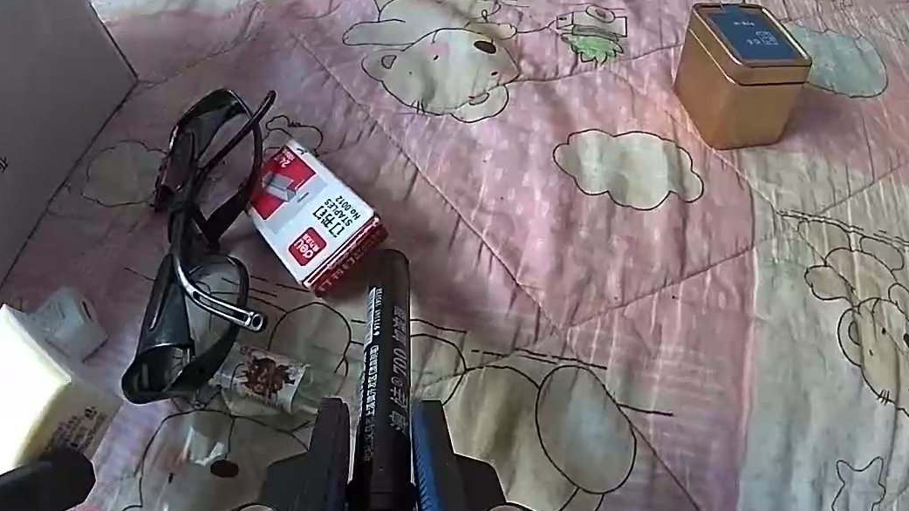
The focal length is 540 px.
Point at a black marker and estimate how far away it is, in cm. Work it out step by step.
Position in the image: (379, 490)
Edges: (357, 441), (410, 444)
Apparent size = sqrt((410 - 357)^2 + (444 - 441)^2) = 53 px
True size: about 1.1 cm
Distance from the camera = focal length * true size / apparent size = 540 * 1.1 / 53 = 11.2 cm
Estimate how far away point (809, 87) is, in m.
0.209
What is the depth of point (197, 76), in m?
0.300
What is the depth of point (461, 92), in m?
0.246
